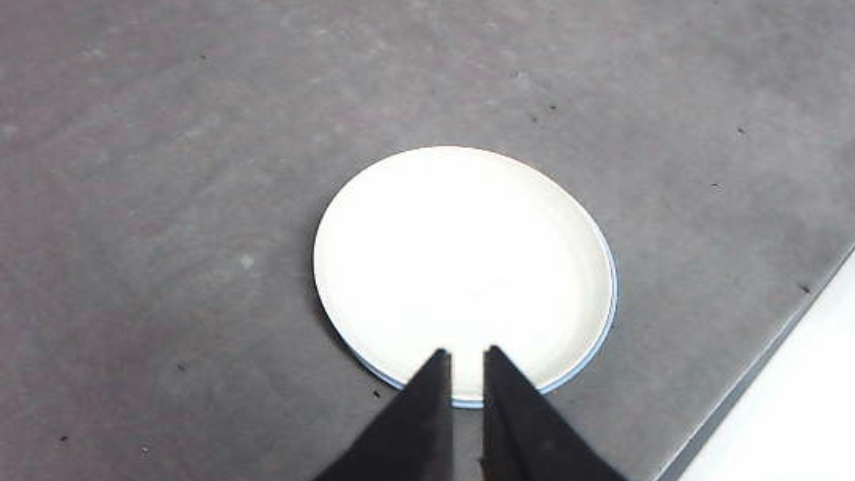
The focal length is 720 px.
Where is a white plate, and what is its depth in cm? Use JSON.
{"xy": [454, 250], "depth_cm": 52.2}
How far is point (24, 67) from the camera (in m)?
0.61
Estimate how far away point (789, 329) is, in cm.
51.4
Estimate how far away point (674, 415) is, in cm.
46.4
